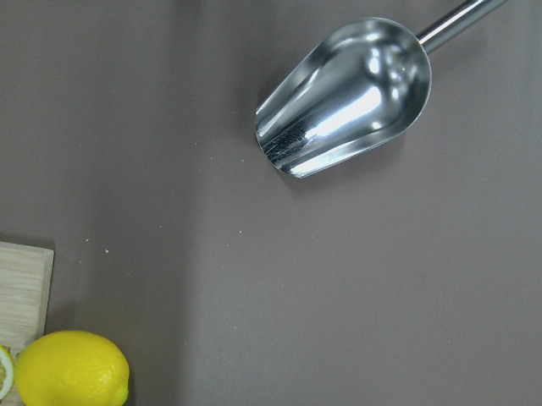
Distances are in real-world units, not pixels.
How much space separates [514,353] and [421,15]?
12.83 inches

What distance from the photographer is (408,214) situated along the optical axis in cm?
35.8

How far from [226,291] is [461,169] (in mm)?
241

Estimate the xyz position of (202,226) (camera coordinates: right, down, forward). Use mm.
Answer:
(-62, 22, 349)

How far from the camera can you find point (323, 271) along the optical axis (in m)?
0.36

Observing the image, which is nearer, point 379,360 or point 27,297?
point 27,297

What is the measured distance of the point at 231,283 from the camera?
0.35m

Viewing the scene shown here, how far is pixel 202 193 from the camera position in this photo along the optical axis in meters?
0.35

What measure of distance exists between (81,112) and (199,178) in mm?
116

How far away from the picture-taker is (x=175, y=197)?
347 mm

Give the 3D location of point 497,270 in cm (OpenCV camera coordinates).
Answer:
(21.0, 6.4, 36.4)

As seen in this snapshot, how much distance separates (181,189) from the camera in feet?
1.14

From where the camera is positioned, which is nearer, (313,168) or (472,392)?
(313,168)

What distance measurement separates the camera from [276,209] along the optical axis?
0.35 m

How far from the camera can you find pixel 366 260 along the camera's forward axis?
1.173 feet

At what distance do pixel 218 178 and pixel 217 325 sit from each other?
0.13 metres

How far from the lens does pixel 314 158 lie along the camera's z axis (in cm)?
33.3

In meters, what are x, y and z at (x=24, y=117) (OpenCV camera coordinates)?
(-0.214, -0.073, 0.338)

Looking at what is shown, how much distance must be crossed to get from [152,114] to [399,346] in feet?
1.01

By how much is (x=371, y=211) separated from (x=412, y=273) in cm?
6.9
